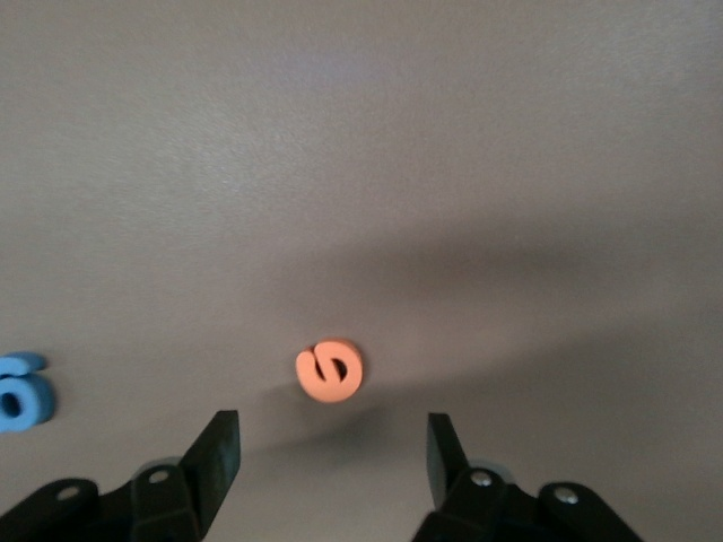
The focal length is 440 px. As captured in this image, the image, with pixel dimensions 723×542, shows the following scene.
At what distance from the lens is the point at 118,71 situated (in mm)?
170

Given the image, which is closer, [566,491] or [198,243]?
[566,491]

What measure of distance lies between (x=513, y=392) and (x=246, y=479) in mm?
121

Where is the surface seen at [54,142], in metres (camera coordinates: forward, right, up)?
(0.176, -0.126, 0.053)

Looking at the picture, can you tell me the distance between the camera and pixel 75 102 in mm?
173

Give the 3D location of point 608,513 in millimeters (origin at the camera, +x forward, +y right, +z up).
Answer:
(97, 55, -54)

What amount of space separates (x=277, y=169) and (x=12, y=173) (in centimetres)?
11.1

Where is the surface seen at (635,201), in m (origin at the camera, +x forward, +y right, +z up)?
(0.167, 0.104, 0.027)

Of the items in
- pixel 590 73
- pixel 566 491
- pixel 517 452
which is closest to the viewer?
pixel 566 491

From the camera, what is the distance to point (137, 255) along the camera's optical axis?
0.591ft

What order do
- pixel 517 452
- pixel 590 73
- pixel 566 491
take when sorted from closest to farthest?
pixel 566 491, pixel 590 73, pixel 517 452

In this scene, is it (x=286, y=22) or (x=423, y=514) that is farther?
(x=423, y=514)

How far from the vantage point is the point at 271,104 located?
16.9 cm

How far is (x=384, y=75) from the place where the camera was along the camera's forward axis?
16.5 cm

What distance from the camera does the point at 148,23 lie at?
167 mm

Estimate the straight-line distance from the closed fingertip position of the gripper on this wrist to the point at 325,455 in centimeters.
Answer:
3.1

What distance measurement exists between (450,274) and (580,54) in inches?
3.73

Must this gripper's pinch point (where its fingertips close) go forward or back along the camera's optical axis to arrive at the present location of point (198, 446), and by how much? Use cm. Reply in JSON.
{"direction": "back", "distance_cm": 3.6}

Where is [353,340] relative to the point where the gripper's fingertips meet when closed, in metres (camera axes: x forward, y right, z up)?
(0.016, 0.006, 0.032)

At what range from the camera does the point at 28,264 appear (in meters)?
0.183

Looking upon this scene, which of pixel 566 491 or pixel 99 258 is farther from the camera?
pixel 99 258

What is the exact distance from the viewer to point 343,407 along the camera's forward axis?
18.4 centimetres

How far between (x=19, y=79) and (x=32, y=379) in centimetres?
12.4

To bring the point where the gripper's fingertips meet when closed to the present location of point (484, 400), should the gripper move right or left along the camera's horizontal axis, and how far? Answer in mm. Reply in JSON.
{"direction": "right", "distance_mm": 60}

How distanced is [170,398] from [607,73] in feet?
0.715

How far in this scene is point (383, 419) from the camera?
184 millimetres

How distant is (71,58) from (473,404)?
213 millimetres
